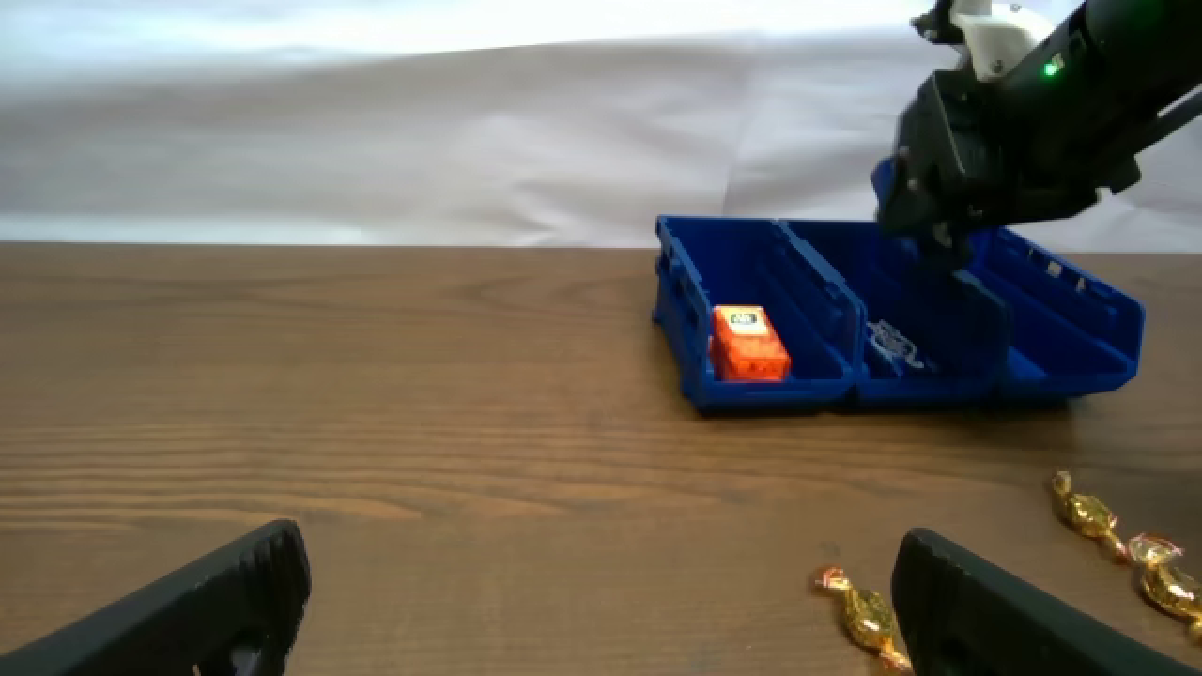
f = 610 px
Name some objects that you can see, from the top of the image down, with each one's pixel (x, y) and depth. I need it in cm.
blue plastic bin: [1020, 322], 47.8 cm
orange box: [744, 346], 39.5 cm
gold wrapped candy: [1090, 517], 32.8 cm
gold wrapped candy: [1163, 584], 29.4 cm
gold wrapped candy: [868, 618], 26.9 cm

